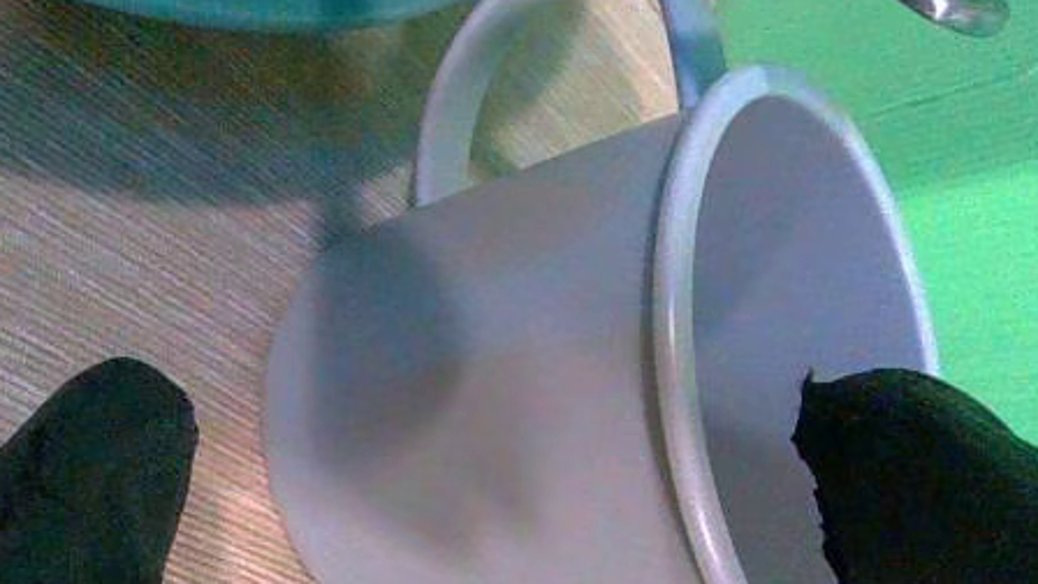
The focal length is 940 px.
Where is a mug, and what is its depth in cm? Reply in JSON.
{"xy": [536, 381], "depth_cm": 11.2}
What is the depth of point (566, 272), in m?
0.112
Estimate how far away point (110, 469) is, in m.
0.081
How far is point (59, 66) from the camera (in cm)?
13.1
